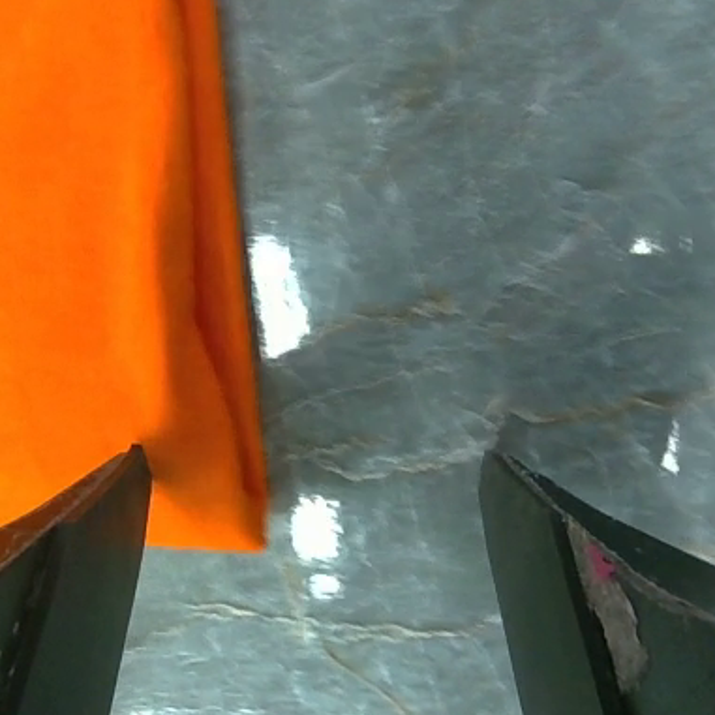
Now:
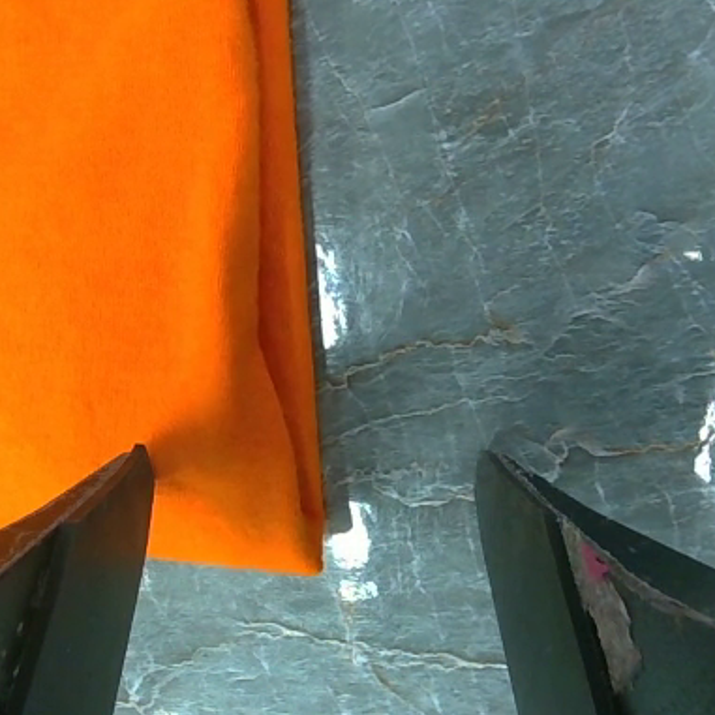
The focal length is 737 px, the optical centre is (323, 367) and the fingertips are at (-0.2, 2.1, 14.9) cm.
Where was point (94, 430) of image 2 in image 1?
[31, 416]
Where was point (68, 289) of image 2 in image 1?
out of view
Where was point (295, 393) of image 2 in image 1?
[234, 371]
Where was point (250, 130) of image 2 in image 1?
[178, 108]
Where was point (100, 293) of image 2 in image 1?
[31, 275]
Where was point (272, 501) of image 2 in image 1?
[215, 481]
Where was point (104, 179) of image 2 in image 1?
[31, 159]
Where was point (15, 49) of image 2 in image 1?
out of view
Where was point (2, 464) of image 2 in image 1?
out of view
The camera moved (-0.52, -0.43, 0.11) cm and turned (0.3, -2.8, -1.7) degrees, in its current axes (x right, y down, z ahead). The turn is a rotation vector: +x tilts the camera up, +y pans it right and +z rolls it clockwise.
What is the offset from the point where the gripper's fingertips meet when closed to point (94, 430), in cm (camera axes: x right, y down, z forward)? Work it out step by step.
In image 1: (31, 416)
Lens distortion: small
Without the rotation = (31, 416) rotated by (-0.3, 2.8, 1.7) degrees = (70, 411)
Shift in x = 70 - 94 = -24 px
Pixels from centre = 70 - 323 = -253 px
Depth = (focal length * move right - pixels from centre * move ahead) / shift = (737 * (-0.52) - (-253) * 0.11) / (-24) = (-383.24 - (-27.83)) / (-24) = -355.41 / (-24) = 14.8 cm
Right of the camera = (x - centre x) * depth / focal length = (94 - 323) * 14.8 / 737 = -4.6 cm
Down from the camera = (y - centre y) * depth / focal length = (430 - 367) * 14.8 / 737 = 1.3 cm
From the fingertips = (right, down, depth) - fingertips = (-4.6, 1.3, 14.8) - (-0.2, 2.1, 14.9) = (-4.4, -0.8, -0.1) cm
Between the fingers? maybe
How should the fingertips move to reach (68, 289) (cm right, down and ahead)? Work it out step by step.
In image 1: out of view, so can't triangulate
Depth: about 15.2 cm
Right of the camera = (x - centre x) * depth / focal length = (68 - 323) * 15.2 / 737 = -5.3 cm
Down from the camera = (y - centre y) * depth / focal length = (289 - 367) * 15.2 / 737 = -1.6 cm
From the fingertips = (right, down, depth) - fingertips = (-5.3, -1.6, 15.2) - (-0.2, 2.1, 14.9) = (-5.1, -3.7, 0.3) cm
Between the fingers? no
